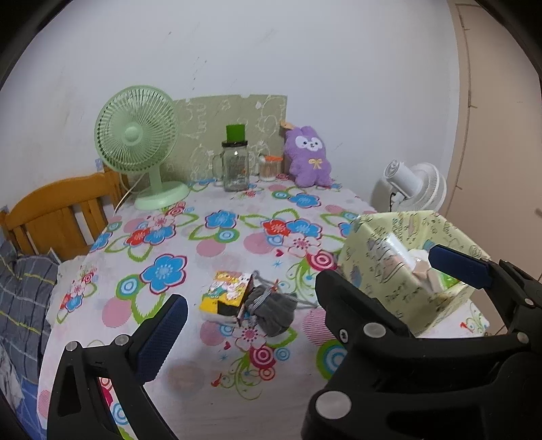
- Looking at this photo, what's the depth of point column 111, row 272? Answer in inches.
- Roughly 11.3 in
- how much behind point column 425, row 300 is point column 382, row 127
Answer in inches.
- Roughly 22.3 in
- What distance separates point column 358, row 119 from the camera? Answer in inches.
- Roughly 26.5 in
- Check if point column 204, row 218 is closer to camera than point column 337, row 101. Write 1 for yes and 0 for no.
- 1
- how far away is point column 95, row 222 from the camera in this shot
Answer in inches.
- Roughly 22.5 in
